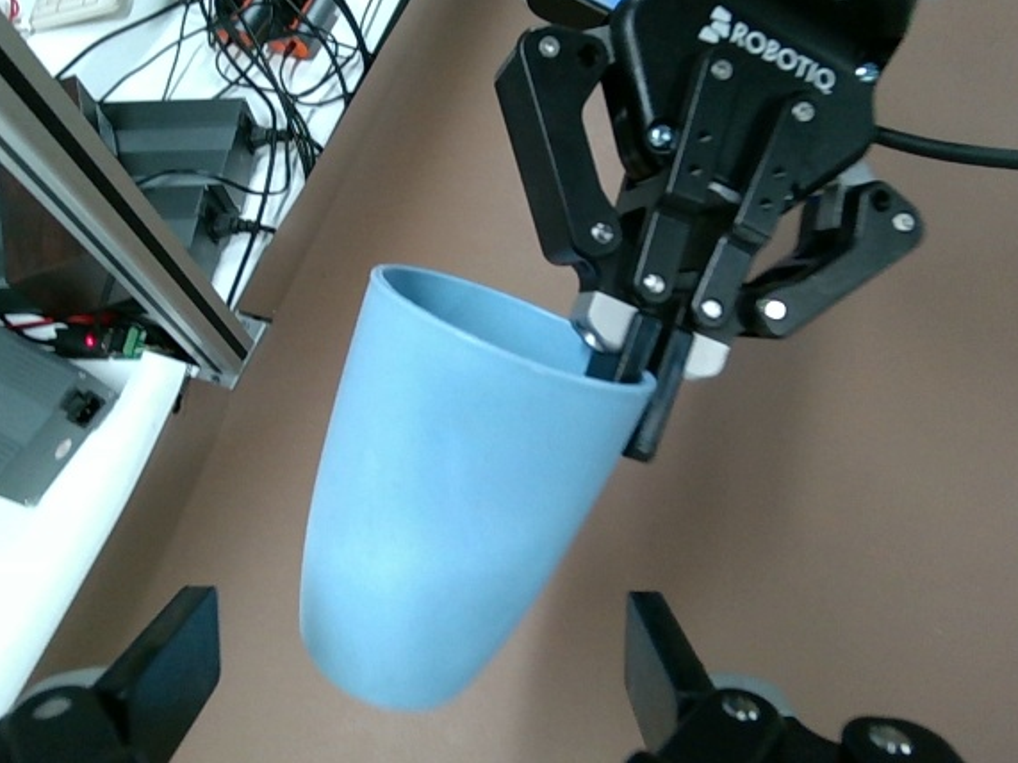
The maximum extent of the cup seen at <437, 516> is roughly 136 mm.
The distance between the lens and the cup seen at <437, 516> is 188 mm.
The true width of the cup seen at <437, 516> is 78 mm.
